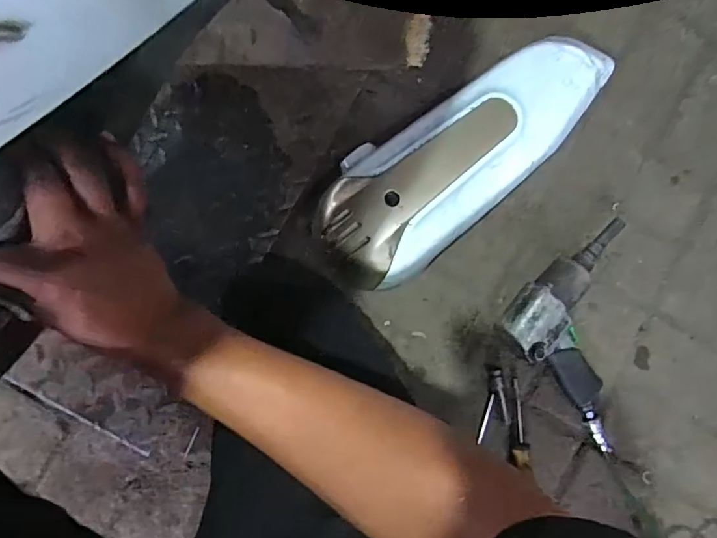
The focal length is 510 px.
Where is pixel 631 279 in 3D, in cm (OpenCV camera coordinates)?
(40.0, 1.5, 73.8)

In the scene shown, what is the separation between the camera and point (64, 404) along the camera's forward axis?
0.667 meters

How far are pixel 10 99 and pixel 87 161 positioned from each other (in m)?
0.167

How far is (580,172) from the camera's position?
763mm

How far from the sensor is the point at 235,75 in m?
0.725

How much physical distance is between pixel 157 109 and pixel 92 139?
0.453 meters

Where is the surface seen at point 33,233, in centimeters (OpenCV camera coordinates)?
(-19.3, -2.1, 30.2)

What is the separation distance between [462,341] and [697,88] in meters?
0.510

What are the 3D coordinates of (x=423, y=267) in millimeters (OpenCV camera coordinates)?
(92, -3, 713)

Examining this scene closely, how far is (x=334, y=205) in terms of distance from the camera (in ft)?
2.187

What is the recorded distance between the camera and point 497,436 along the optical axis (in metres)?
0.716

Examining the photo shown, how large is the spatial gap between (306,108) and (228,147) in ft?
0.411

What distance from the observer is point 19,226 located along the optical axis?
0.973 ft

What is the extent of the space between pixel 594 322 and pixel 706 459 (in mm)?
243

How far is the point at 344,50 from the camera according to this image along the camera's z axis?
0.702 m

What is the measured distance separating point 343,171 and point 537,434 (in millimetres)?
461

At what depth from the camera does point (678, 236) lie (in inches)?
28.67

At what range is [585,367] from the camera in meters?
0.703
